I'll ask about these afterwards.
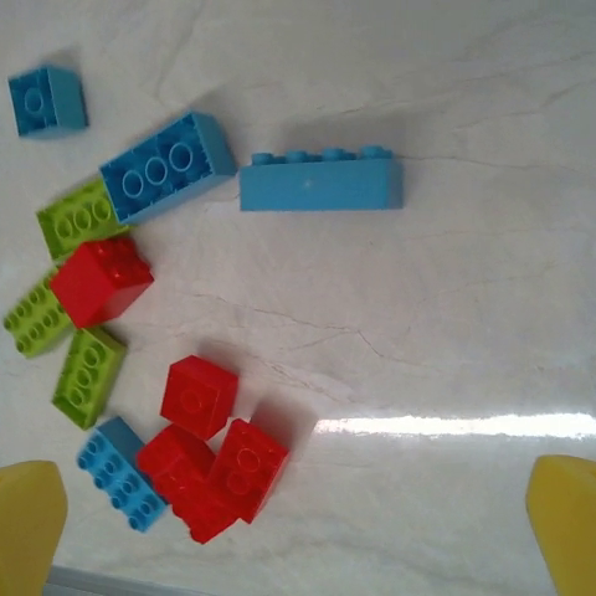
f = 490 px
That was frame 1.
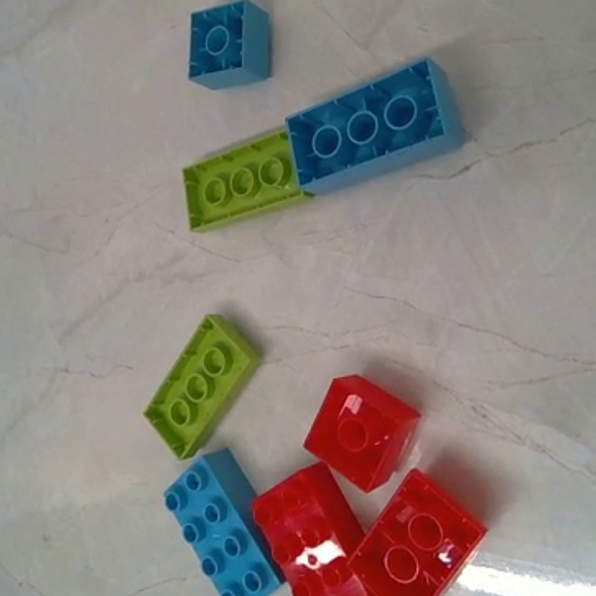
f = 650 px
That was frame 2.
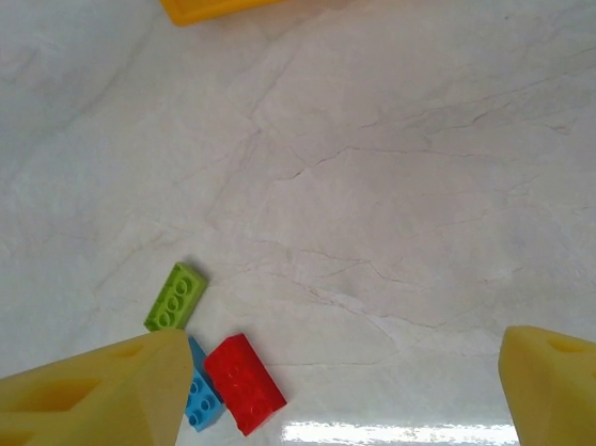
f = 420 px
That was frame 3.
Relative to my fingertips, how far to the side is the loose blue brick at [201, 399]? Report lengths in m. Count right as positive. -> -0.104
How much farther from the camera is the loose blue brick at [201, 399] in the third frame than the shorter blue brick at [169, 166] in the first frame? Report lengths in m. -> 0.078
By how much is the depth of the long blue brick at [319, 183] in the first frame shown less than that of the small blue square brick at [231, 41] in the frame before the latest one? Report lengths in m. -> 0.095
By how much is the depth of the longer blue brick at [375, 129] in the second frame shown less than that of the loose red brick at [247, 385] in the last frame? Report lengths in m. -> 0.054
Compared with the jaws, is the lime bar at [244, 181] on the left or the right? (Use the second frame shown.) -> left
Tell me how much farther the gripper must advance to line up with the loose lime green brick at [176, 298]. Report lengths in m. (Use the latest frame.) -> 0.206
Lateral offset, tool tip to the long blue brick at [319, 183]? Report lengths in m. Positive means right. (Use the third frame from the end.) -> +0.011
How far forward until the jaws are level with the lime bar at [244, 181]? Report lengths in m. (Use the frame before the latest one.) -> 0.215
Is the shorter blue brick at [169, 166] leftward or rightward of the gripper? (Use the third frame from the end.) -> left
